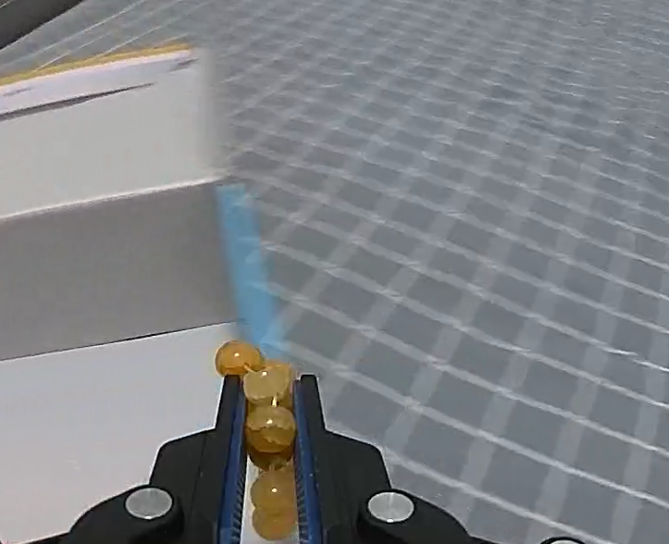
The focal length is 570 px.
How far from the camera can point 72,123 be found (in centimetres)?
46.6

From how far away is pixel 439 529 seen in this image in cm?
7.0

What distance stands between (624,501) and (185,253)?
30.3 centimetres

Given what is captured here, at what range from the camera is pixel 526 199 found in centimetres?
49.4

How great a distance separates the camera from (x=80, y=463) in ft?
0.987

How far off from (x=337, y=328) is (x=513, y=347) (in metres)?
0.122

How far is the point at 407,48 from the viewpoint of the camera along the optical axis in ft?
2.295

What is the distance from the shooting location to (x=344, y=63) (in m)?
0.666

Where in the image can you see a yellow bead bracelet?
[268,429]

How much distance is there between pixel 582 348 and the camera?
37.8 centimetres

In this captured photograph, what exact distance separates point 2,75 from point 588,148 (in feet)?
2.382

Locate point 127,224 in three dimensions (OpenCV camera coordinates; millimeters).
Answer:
(-111, -25, 291)

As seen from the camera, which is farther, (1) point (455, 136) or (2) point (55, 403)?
(1) point (455, 136)

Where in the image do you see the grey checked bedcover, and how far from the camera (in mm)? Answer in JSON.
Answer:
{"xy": [583, 207], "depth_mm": 491}

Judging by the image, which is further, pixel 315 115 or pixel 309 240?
pixel 315 115

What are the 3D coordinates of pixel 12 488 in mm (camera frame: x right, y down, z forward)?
(-189, 133, 284)

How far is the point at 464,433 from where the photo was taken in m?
0.329

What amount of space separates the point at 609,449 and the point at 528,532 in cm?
8.0

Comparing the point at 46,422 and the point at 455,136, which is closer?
the point at 46,422
